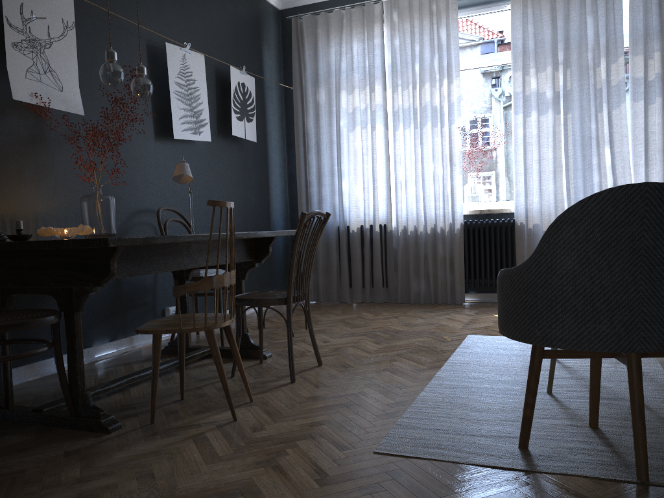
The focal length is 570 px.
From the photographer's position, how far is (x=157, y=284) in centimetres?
399

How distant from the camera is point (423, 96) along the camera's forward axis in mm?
5115

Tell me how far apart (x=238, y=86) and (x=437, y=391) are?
3339 millimetres

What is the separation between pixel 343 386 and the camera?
2636 mm

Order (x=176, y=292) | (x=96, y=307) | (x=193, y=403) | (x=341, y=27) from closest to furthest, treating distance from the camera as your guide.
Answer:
1. (x=176, y=292)
2. (x=193, y=403)
3. (x=96, y=307)
4. (x=341, y=27)

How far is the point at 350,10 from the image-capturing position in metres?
5.37

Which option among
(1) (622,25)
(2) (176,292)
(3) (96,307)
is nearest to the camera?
(2) (176,292)

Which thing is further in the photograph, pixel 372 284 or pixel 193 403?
pixel 372 284

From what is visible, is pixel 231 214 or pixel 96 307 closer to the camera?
pixel 231 214

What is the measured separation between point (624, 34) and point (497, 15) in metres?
1.09

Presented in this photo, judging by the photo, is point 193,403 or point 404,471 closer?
point 404,471

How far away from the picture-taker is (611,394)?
7.67 ft

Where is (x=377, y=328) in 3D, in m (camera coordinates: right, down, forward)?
(0.32, 0.50, 4.09)

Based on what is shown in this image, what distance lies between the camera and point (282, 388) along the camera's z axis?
265 cm

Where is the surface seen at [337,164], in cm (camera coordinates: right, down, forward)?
(5, -90, 549)

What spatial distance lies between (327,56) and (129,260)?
377cm

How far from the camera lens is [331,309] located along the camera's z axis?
16.8 feet

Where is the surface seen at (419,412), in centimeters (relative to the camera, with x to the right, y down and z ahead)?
(34, 59, 221)

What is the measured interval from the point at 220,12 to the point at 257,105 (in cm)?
86

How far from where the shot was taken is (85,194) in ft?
11.2

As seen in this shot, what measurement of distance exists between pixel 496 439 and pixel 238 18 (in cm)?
439

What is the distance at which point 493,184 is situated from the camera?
17.5 feet

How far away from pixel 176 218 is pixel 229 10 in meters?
2.10
